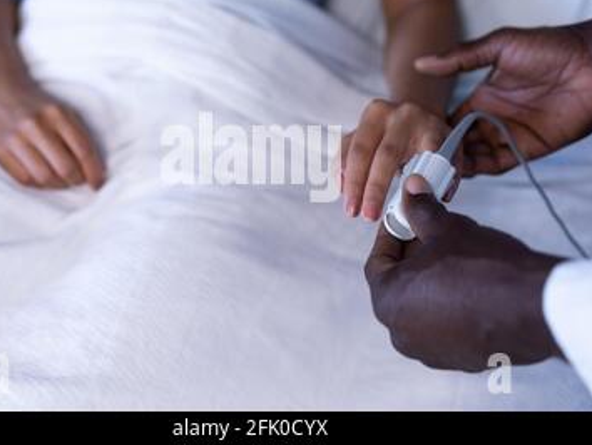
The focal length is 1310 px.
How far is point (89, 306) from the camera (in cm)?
84.5
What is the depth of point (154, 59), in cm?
103.9
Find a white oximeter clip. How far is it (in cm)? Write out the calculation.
Location: (433, 178)
Opposite edges: (388, 231), (440, 156)
Apparent size = √((440 - 388)² + (231 - 156)²) = 91 px
True size ≈ 5.6 cm
Distance = focal length · true size / apparent size = 1310 · 5.6 / 91 = 80.6 cm
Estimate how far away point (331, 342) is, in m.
0.881
